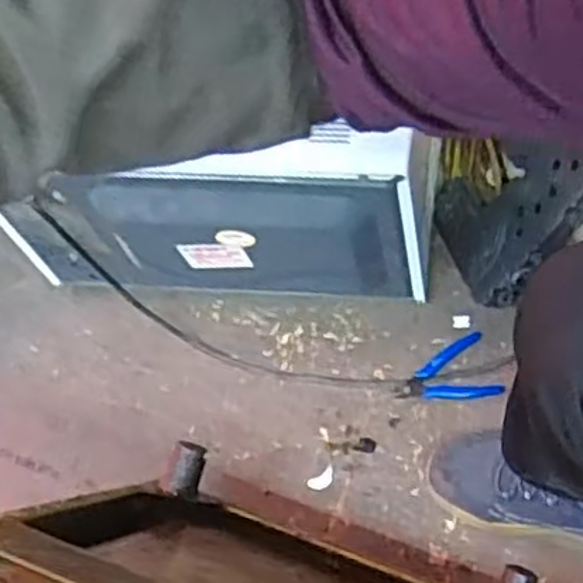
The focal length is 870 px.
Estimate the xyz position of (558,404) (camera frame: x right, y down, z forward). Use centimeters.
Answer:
(15.3, 6.5, 47.9)

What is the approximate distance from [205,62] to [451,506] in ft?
2.17

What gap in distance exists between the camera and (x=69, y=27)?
0.35 metres

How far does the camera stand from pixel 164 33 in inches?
14.10

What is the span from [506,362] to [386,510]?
0.725 feet

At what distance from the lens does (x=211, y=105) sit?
15.22 inches

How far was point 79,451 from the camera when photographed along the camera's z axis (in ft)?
3.44

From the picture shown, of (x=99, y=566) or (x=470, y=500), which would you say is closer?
(x=99, y=566)

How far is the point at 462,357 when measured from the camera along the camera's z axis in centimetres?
99.3

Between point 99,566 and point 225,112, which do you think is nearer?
point 225,112

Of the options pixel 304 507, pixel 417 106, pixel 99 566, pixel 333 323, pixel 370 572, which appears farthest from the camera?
pixel 333 323

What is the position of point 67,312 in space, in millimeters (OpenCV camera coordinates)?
(-265, 31, 1125)

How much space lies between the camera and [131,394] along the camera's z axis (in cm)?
106.4

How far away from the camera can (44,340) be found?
111.8cm

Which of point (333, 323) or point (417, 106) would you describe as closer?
point (417, 106)

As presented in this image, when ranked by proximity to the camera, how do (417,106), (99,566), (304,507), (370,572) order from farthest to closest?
(304,507) > (370,572) > (99,566) > (417,106)

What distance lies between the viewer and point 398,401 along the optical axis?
98.2cm

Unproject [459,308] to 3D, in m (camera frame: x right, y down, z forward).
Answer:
(0.202, 0.021, 1.029)

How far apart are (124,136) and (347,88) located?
9.6 centimetres

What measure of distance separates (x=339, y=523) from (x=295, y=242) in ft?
1.00

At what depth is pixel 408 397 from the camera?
98.1 centimetres

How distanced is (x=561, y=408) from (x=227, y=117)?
0.802ft

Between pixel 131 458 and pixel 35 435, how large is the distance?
0.12 meters
